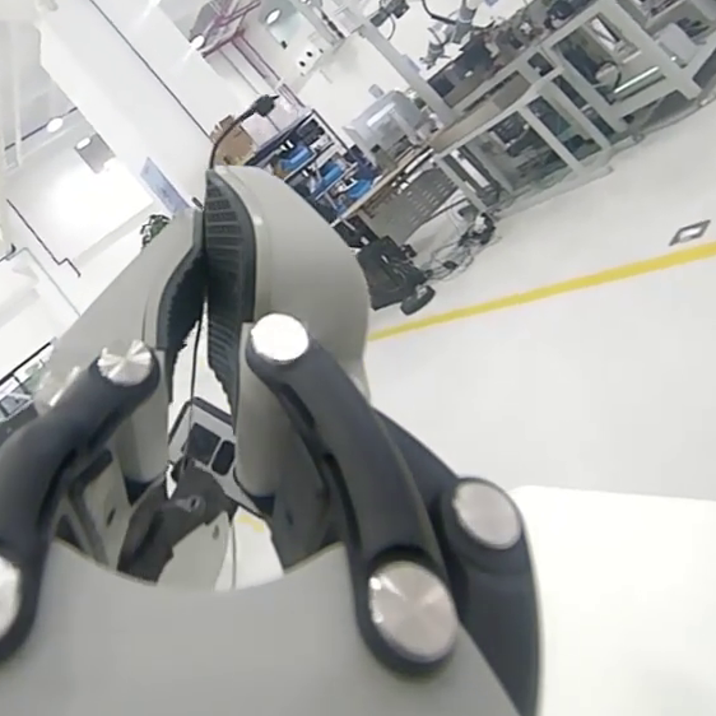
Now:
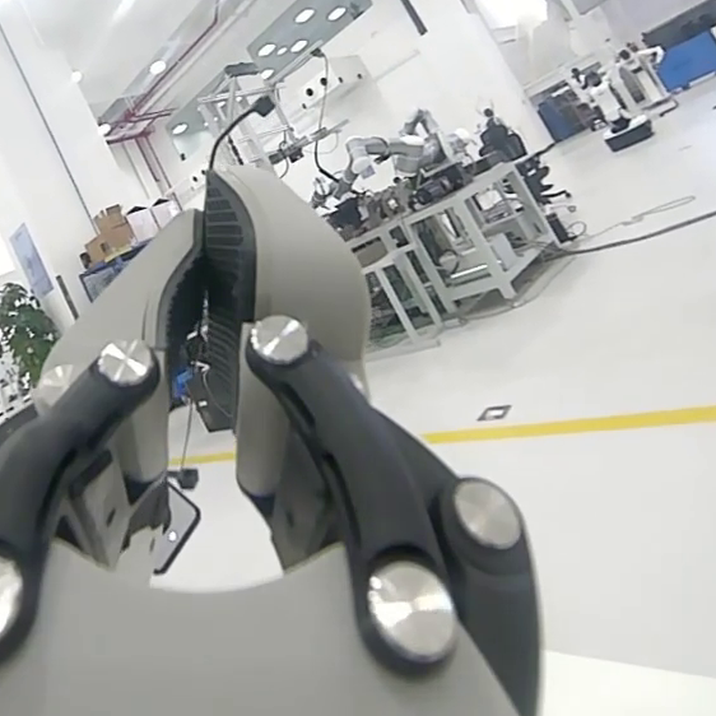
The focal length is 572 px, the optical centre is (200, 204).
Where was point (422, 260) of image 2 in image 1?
[574, 83]
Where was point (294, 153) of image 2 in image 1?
[398, 7]
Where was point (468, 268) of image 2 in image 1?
[634, 76]
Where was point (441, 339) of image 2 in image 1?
[613, 164]
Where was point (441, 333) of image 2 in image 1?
[612, 157]
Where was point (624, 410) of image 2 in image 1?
out of view
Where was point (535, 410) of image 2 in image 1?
out of view
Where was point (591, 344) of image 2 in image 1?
out of view
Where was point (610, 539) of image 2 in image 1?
out of view
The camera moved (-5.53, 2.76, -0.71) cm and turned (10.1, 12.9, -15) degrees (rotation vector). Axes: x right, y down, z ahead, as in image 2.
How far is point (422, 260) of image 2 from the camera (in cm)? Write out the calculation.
Same point in image 1: (574, 83)
Lens distortion: small
Corrected for the turn = (574, 83) rotated by (-10.1, -12.9, 15) degrees = (414, 265)
Parallax in x = 414 - 422 = -8 px, too small to triangulate
Estimated depth ≈ 399.8 cm
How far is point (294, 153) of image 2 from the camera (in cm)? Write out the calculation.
Same point in image 1: (398, 7)
Lens distortion: small
Corrected for the turn = (398, 7) rotated by (-10.1, -12.9, 15) degrees = (286, 157)
Parallax in x = 286 - 294 = -8 px, too small to triangulate
Estimated depth ≈ 483.8 cm
